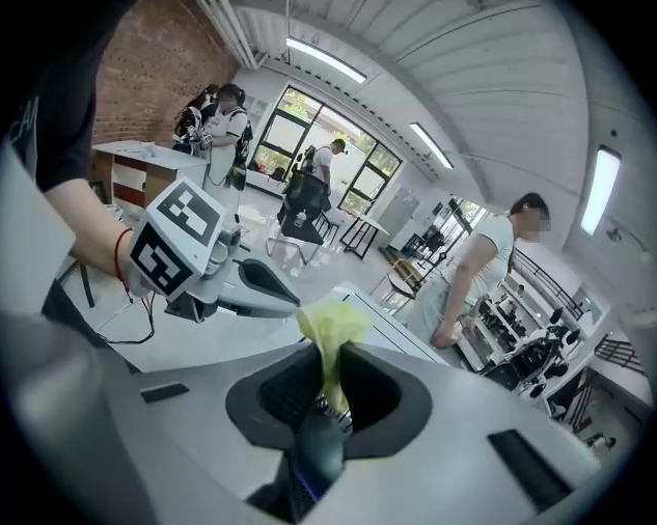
Operator: I'd like to know how much farther the point at 316,132 is than the point at 311,194 from where the camera is. Use feet.
Robot: About 4.5 feet.
Operator: please estimate depth for the point at 437,176
Use feet.
Robot: About 12.6 feet.
Operator: How far back from the lens is the point at 292,185 (feet)?
Robot: About 5.3 feet.
Operator: Estimate depth: the point at 242,208. Use feet.
Robot: About 8.3 feet.
